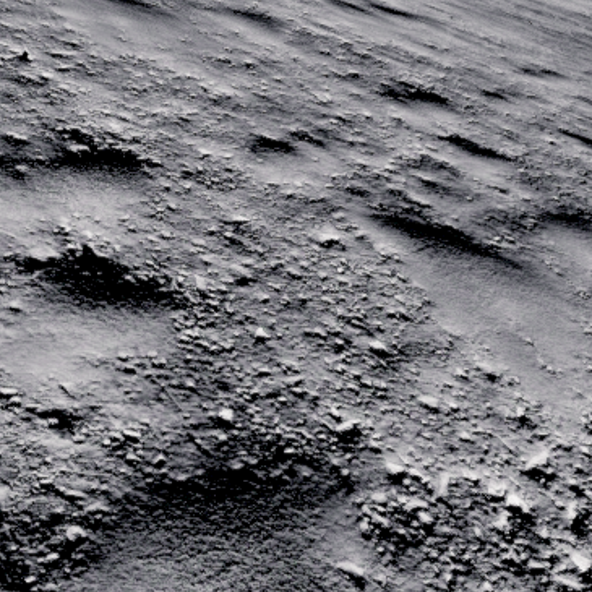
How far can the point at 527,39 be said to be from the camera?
10.4 metres

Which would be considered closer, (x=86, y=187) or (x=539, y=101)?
(x=86, y=187)

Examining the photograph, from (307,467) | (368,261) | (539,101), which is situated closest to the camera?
(307,467)

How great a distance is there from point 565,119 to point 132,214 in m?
6.25

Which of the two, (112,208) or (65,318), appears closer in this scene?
(65,318)

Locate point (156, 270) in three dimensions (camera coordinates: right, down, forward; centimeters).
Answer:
(-70, -13, 252)

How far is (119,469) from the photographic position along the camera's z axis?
68.6 inches

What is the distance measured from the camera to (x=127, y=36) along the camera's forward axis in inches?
176

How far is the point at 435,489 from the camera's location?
2193 mm

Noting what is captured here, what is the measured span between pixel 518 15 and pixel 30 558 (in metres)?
14.1

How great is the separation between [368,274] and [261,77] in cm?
264

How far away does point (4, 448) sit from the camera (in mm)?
1638

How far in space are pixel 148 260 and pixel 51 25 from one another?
114 inches

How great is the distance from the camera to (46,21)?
4.13m

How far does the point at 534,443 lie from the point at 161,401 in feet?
5.83

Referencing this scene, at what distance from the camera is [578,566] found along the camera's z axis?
218 cm

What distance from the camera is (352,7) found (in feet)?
26.3

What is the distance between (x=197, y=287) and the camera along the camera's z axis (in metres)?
2.53

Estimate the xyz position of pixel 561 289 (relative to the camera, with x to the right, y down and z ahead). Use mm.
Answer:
(1775, -38, 3790)

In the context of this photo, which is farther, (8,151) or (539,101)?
(539,101)

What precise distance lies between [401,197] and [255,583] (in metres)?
3.00

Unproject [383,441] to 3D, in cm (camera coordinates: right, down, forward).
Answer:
(36, 63, 227)

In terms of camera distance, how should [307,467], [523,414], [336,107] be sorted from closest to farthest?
[307,467], [523,414], [336,107]
